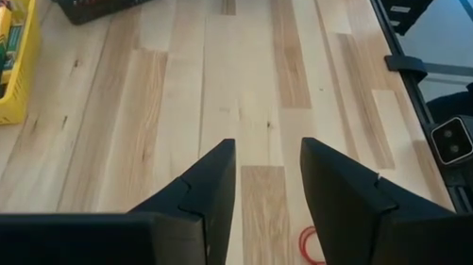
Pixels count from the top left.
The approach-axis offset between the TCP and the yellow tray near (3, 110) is 15.2 cm.
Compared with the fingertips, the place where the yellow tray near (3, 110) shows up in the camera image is higher.
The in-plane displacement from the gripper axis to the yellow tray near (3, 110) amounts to 22.4 cm to the left and 4.7 cm down.
